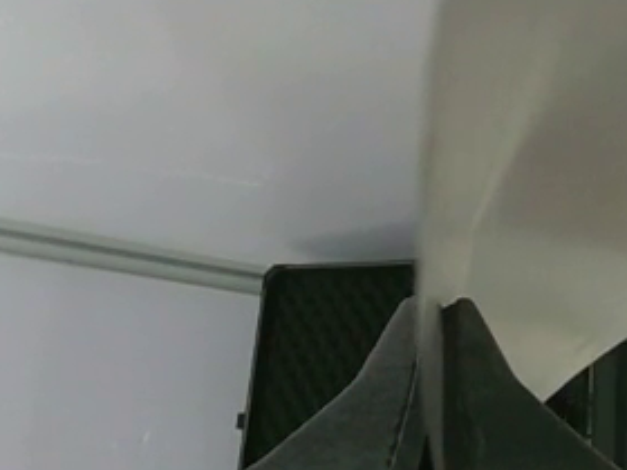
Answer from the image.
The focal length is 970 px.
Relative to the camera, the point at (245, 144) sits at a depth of 34.6 inches.
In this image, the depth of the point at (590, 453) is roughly 3.2 inches.
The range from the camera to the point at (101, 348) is 43.5 inches.
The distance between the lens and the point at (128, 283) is 44.7 inches.
